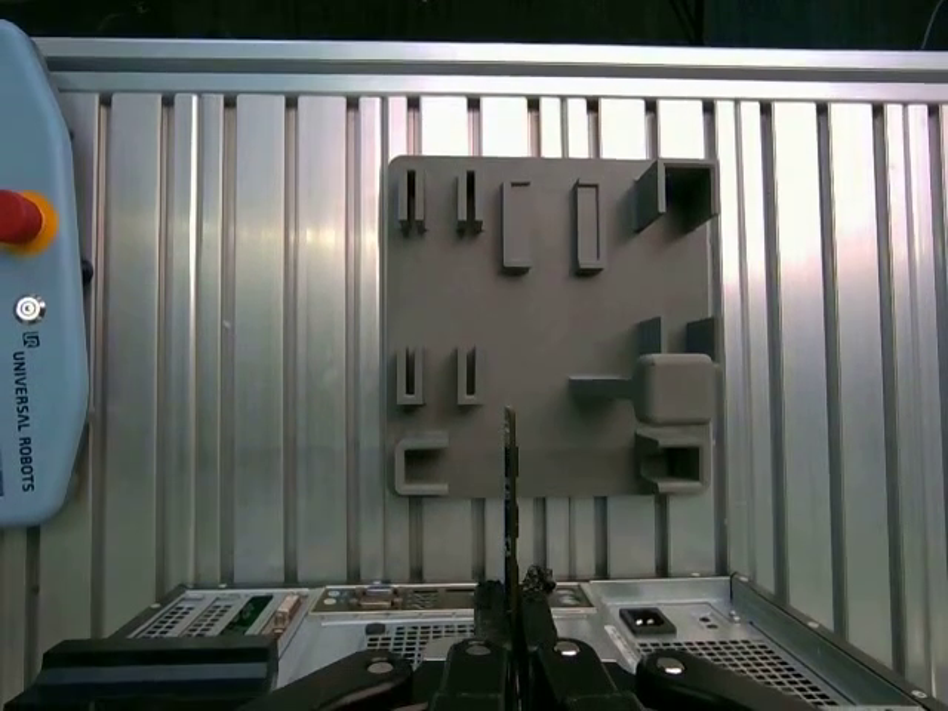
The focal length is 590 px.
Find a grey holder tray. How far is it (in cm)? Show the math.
Position in the image: (548, 282)
Edges: (551, 160), (551, 495)
Span in the image = 495 - 160 = 335 px
True span ≈ 21.5 cm
Distance = focal length × true span / span in the image = 590 × 21.5 / 335 = 37.9 cm
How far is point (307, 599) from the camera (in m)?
0.340
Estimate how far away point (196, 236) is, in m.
0.372
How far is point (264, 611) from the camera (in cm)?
31.9
